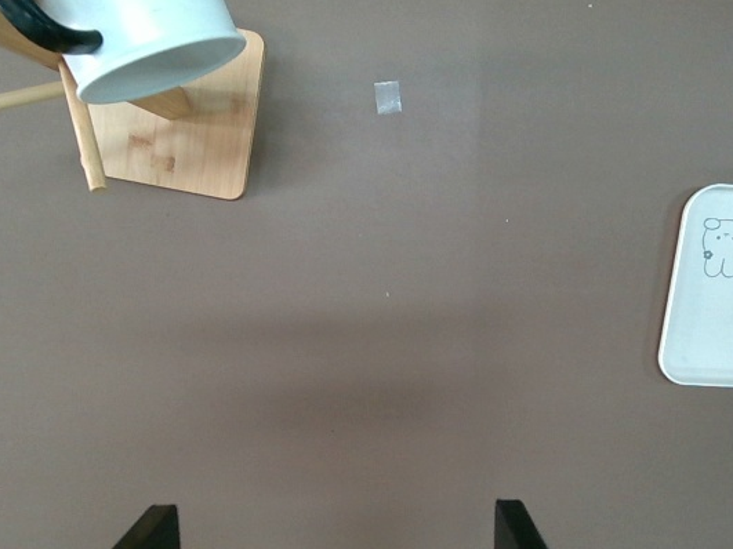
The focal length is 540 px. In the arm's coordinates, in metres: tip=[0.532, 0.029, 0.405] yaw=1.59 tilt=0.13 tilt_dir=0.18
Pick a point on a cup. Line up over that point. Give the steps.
Cup: at (135, 36)
Going straight down, the gripper lands at: (355, 286)
Error right in the image: about -0.096 m
Error up in the image: about 0.171 m
Image right, in the arm's axes = (cos(yaw), sin(yaw)) = (cos(1.59), sin(1.59)) = (-0.019, 1.000)
Image up, in the arm's axes = (-sin(yaw), cos(yaw)) = (-1.000, -0.019)
Move = error right * image right + error up * image up = -0.096 * (-0.019, 1.000) + 0.171 * (-1.000, -0.019) = (-0.169, -0.099) m
Target = tip + move = (0.532, 0.029) + (-0.169, -0.099) = (0.363, -0.070) m
Length of the move = sqrt((-0.169)^2 + (-0.099)^2) = 0.196 m
Already lined up (within 0.02 m)? 0.196 >= 0.02, so no
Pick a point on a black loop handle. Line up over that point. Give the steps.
Black loop handle: at (73, 37)
Going straight down, the gripper lands at: (355, 286)
Error right in the image: about -0.120 m
Error up in the image: about 0.168 m
Image right, in the arm's axes = (cos(yaw), sin(yaw)) = (cos(1.59), sin(1.59)) = (-0.019, 1.000)
Image up, in the arm's axes = (-sin(yaw), cos(yaw)) = (-1.000, -0.019)
Move = error right * image right + error up * image up = -0.120 * (-0.019, 1.000) + 0.168 * (-1.000, -0.019) = (-0.166, -0.123) m
Target = tip + move = (0.532, 0.029) + (-0.166, -0.123) = (0.366, -0.094) m
Length of the move = sqrt((-0.166)^2 + (-0.123)^2) = 0.207 m
Already lined up (within 0.02 m)? 0.207 >= 0.02, so no
